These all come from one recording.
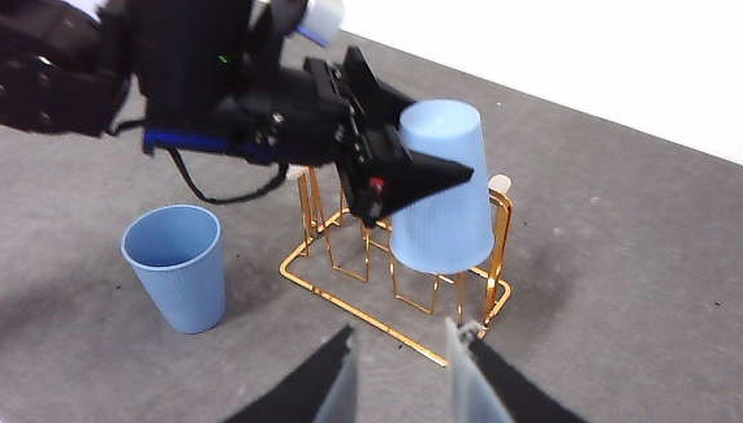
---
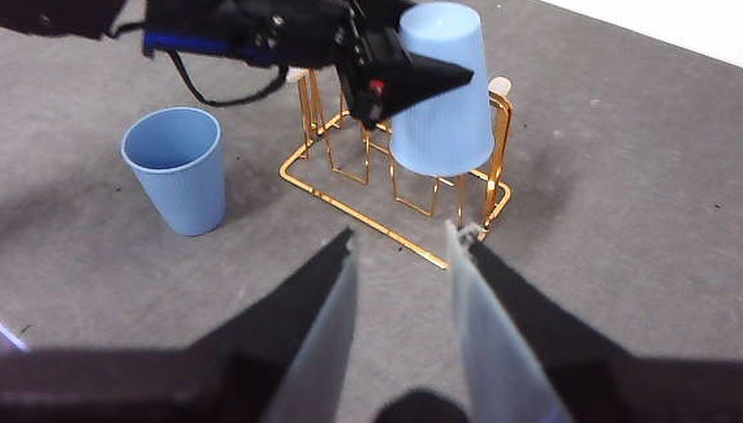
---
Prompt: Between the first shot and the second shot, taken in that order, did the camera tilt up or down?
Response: Down

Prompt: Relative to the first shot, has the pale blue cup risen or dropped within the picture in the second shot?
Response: Risen

